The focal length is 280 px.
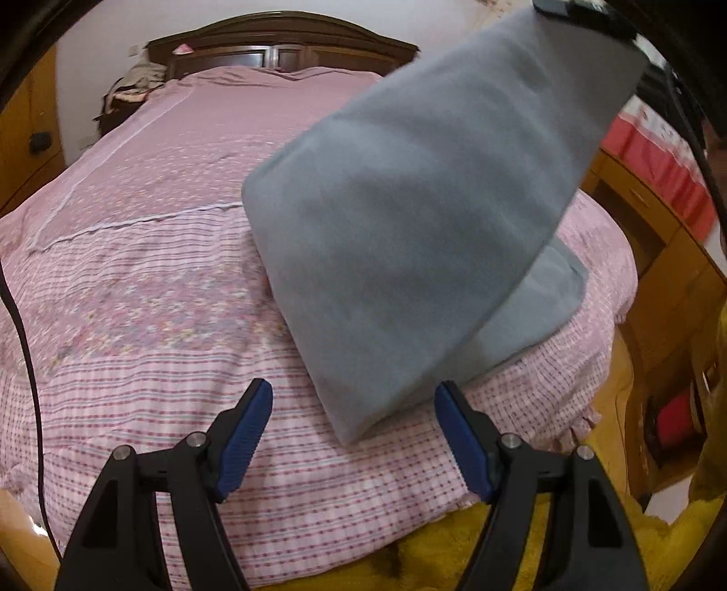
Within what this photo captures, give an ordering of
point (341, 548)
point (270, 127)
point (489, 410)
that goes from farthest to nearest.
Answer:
point (270, 127), point (489, 410), point (341, 548)

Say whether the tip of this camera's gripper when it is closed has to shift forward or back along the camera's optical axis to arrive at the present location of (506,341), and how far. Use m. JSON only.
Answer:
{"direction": "forward", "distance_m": 0.058}

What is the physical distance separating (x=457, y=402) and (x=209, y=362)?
0.134 meters

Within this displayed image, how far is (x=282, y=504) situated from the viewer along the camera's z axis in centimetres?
11.0

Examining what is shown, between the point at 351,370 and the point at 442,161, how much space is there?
100mm

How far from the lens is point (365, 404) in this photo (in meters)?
0.121

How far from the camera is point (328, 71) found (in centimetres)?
130.0

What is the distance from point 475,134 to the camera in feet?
0.291

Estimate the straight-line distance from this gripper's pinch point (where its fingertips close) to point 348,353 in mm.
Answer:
15

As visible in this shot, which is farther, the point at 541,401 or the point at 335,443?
the point at 541,401

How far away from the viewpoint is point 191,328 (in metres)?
0.159

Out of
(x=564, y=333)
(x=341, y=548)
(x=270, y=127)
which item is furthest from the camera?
(x=270, y=127)

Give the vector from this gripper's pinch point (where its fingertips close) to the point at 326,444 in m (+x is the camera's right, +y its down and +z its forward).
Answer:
(-0.013, 0.038, 0.007)

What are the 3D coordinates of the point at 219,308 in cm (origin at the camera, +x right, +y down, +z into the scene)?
(-8.9, 0.0, 17.4)

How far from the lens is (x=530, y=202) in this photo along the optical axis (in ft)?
0.282

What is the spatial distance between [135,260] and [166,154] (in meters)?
0.285

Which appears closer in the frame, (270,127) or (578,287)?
(578,287)

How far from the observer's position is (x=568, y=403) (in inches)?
7.10

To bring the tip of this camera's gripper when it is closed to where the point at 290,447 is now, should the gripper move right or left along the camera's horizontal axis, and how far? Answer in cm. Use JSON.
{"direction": "left", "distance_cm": 3.2}

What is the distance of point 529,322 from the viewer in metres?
0.205

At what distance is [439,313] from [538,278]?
216 millimetres

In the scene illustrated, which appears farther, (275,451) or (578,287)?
(578,287)

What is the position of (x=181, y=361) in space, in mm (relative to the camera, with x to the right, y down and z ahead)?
(-101, 31, 142)

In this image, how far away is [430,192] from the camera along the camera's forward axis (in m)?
0.101

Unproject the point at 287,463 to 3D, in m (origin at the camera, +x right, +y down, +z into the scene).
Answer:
(-0.033, 0.080, 0.126)

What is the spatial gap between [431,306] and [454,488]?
115mm
